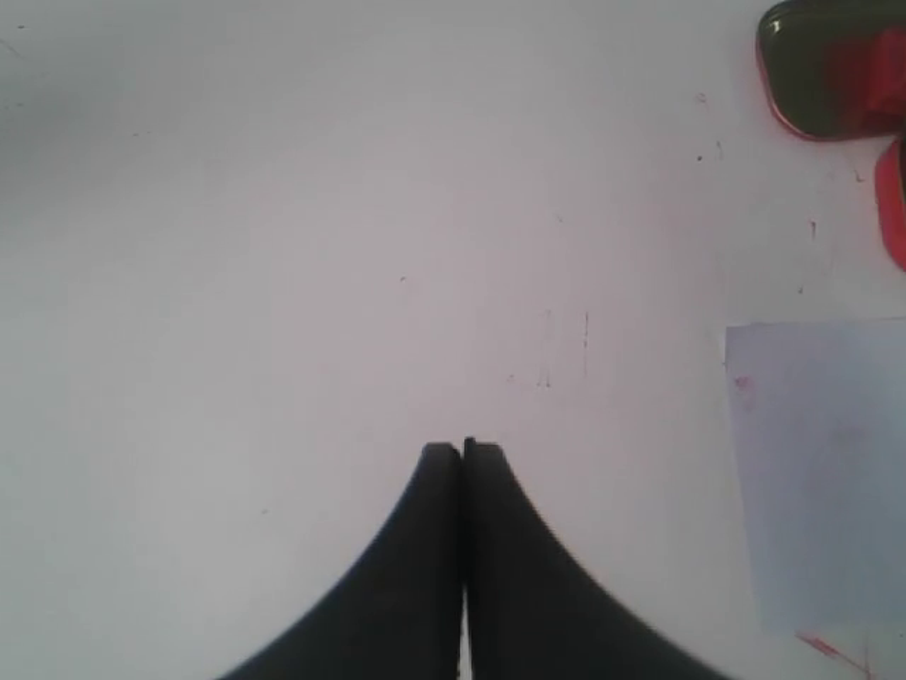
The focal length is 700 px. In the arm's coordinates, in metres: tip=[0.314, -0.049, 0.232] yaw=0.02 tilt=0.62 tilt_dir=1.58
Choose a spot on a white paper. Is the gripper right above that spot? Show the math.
White paper: at (820, 469)
Where the gripper would land: (450, 497)
Offset right in the image ≈ 0.175 m
Offset up in the image ≈ 0.013 m
Image right, in the arm's axes = (cos(yaw), sin(yaw)) = (cos(0.02), sin(0.02)) = (1.000, 0.020)
Image up, in the arm's axes = (-sin(yaw), cos(yaw)) = (-0.020, 1.000)
Move = offset right × image right + offset up × image up = 0.175 × (1.000, 0.020) + 0.013 × (-0.020, 1.000) = (0.175, 0.017) m
Goal = tip + move = (0.314, -0.049) + (0.175, 0.017) = (0.489, -0.032) m
Distance to move = √(0.175² + 0.017²) = 0.176 m
Lined up (within 0.02 m)? 0.176 ≥ 0.02, so no
